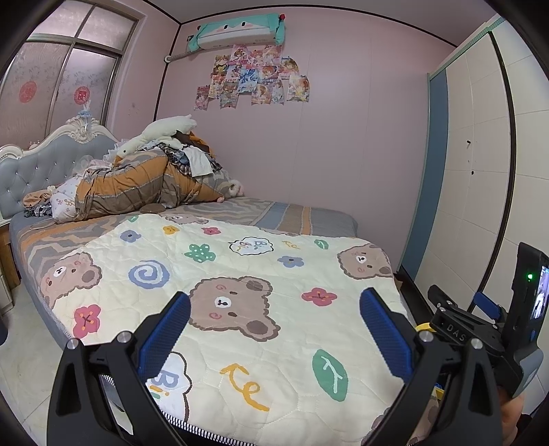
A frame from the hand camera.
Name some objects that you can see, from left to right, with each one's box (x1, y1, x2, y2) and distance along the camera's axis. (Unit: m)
- anime poster: [194, 85, 210, 110]; 1.854 m
- anime poster: [208, 75, 225, 99]; 1.776 m
- anime poster: [211, 55, 229, 77]; 1.690 m
- anime poster: [220, 81, 238, 108]; 1.784 m
- anime poster: [225, 65, 243, 84]; 1.696 m
- anime poster: [237, 68, 258, 93]; 1.683 m
- anime poster: [247, 49, 264, 69]; 1.594 m
- anime poster: [251, 83, 271, 105]; 1.711 m
- anime poster: [258, 66, 279, 81]; 1.631 m
- anime poster: [262, 45, 282, 66]; 1.554 m
- anime poster: [267, 79, 284, 104]; 1.668 m
- anime poster: [279, 57, 299, 80]; 1.565 m
- anime poster: [287, 75, 310, 102]; 1.616 m

